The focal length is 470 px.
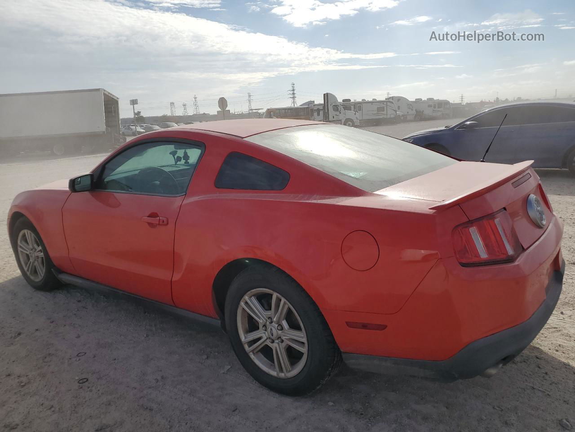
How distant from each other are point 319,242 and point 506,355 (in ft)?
3.18

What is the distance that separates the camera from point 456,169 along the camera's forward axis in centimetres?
292

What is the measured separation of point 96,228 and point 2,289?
5.68ft

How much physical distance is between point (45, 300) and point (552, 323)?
4.13 m

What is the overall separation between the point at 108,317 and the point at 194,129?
69.1 inches

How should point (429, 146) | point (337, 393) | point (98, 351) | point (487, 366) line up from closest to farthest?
point (487, 366), point (337, 393), point (98, 351), point (429, 146)

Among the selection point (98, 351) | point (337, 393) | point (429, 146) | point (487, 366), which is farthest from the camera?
point (429, 146)

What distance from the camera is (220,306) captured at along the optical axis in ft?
9.55

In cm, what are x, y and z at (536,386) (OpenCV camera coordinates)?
(137, 93, 258)

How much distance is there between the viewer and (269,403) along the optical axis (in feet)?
8.45

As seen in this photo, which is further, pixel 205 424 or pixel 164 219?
pixel 164 219

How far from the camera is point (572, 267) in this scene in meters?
4.20

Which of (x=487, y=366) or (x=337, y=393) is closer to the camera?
(x=487, y=366)

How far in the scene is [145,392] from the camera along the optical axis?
2725 millimetres

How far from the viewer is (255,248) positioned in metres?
2.47

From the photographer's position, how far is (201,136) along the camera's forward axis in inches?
119

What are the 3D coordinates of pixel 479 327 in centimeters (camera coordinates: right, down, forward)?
(83, 48, 203)

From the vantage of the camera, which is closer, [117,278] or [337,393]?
[337,393]

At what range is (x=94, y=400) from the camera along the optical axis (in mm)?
2664

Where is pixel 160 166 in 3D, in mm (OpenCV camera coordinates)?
(-923, -360, 3406)

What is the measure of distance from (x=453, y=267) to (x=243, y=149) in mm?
1369

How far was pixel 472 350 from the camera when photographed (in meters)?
2.04

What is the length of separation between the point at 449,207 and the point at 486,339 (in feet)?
1.95
